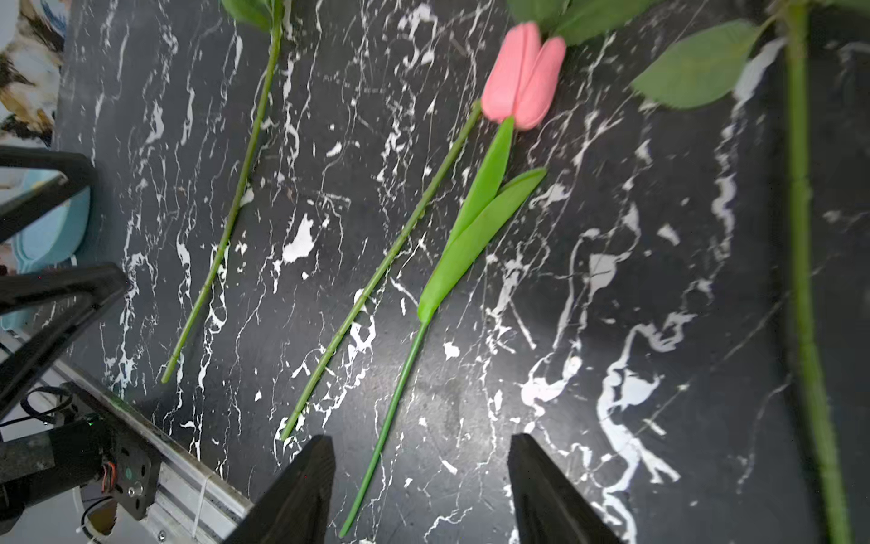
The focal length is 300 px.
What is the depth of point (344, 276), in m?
0.235
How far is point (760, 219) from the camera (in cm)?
14.6
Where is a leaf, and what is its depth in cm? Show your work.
Pixel: (696, 70)
Endpoints: (686, 38), (715, 99)
Apparent size = sqrt((715 - 686)**2 + (99 - 38)**2) = 68 px
Real size ~ 3.4 cm
Depth = focal length * real size / apparent size = 300 * 3.4 / 68 = 15.0 cm
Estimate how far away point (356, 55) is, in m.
0.234
